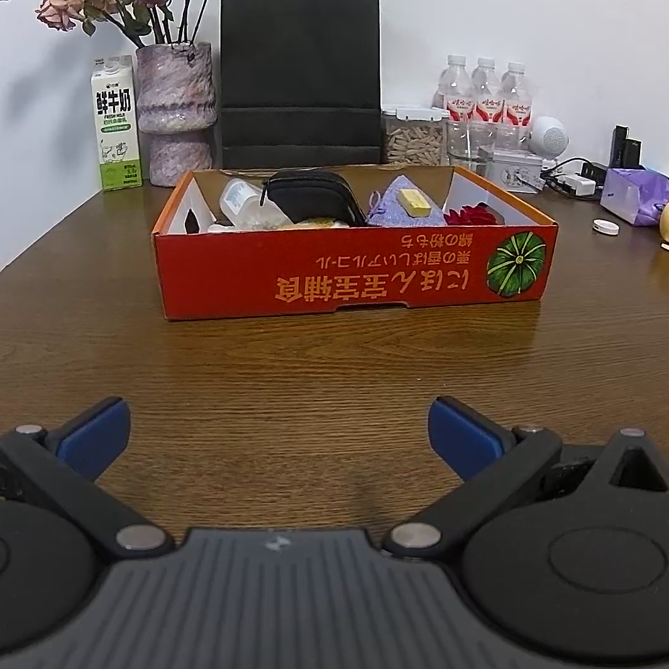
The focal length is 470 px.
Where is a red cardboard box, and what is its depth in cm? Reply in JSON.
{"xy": [347, 273], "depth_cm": 35.8}
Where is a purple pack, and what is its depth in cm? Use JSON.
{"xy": [636, 194], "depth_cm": 58.0}
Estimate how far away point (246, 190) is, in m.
0.496
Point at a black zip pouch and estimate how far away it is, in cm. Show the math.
Position in the image: (315, 197)
Edge pixels: (260, 194), (356, 199)
Span in the image = √((356 - 260)² + (199 - 194)²) = 96 px
Physical span ≈ 8.4 cm
Distance from the camera = focal length · physical span / span in the image = 470 · 8.4 / 96 = 41.1 cm
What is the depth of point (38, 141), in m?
0.863
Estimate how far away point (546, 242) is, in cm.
35.9
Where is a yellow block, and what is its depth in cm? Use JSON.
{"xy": [416, 204], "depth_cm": 43.7}
